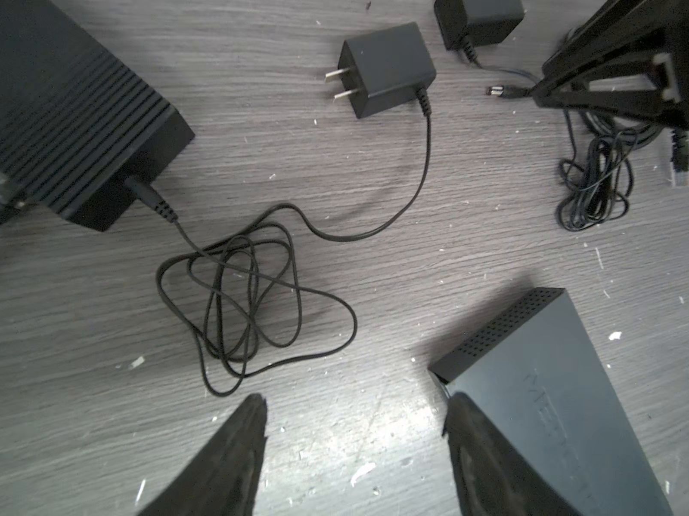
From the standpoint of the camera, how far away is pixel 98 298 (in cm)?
15.0

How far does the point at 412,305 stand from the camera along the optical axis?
18.5cm

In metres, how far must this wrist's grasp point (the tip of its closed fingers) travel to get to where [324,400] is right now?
0.081

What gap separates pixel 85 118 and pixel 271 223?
3.57 inches

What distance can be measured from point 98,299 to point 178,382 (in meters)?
0.056

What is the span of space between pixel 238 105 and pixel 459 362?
0.194 m

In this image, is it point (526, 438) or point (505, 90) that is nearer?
point (526, 438)

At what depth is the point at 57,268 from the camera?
14.7cm

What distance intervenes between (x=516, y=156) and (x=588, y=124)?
0.077 metres

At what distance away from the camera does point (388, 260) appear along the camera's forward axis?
18.4 cm

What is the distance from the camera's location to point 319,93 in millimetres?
181

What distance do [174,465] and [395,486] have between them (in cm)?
12.3

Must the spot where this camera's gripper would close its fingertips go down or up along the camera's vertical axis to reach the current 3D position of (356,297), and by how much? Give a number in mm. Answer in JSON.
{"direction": "up", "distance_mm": 25}

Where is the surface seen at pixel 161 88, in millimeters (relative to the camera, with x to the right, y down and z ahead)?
(-102, -89, 161)

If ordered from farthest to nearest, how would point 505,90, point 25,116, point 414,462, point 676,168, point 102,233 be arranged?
point 676,168 > point 505,90 > point 414,462 > point 102,233 > point 25,116

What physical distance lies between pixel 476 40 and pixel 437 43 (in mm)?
28

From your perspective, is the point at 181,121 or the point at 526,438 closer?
the point at 181,121

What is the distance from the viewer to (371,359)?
0.583 feet

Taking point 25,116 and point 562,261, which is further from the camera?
point 562,261

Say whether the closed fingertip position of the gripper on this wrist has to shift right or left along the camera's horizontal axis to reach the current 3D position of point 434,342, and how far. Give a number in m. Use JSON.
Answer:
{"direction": "right", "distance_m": 0.056}

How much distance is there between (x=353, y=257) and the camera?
17.9 centimetres

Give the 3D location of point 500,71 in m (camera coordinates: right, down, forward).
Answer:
(0.119, -0.134, 0.213)

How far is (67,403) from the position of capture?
145mm

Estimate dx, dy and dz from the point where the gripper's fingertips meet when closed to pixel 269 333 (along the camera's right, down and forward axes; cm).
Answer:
(-4.4, -0.8, 7.1)

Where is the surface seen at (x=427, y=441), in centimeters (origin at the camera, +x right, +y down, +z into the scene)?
(5.2, 10.7, 18.2)

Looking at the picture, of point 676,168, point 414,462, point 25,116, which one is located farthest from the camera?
point 676,168

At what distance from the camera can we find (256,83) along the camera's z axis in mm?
173
